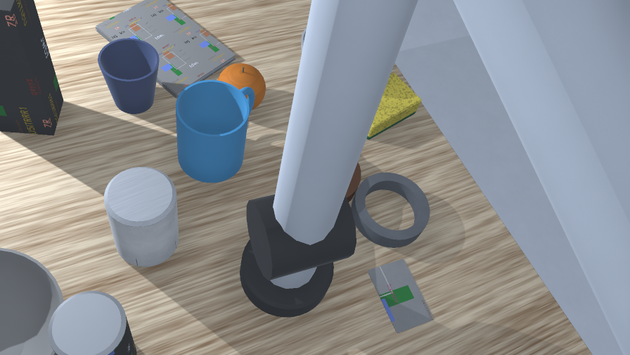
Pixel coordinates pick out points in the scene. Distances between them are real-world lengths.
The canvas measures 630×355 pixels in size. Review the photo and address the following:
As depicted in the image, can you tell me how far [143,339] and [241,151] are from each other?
25.6cm

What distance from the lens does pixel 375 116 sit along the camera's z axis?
2.670 feet

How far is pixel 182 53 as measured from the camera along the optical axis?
2.769ft

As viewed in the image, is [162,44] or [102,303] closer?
[102,303]

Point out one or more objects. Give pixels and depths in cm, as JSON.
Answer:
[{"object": "cup", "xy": [130, 66], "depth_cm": 77.9}, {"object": "can", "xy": [143, 215], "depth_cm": 58.0}, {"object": "mug", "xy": [212, 117], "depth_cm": 76.3}]

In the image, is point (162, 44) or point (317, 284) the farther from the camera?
point (162, 44)

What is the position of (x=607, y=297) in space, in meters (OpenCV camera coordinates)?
(0.129, 0.053, 0.247)

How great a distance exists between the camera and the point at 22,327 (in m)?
0.601

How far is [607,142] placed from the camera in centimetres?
22.4

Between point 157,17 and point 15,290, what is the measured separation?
46.3 centimetres

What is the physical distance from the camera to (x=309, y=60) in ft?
1.241

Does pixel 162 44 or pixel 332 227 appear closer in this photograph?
pixel 332 227

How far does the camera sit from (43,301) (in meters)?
0.600

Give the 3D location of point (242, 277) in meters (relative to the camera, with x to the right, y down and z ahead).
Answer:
(-0.085, 0.117, 0.657)

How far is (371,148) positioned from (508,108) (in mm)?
565

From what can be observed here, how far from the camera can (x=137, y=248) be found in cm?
62.0

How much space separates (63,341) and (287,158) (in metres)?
0.253

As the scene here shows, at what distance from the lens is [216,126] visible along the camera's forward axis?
0.779m
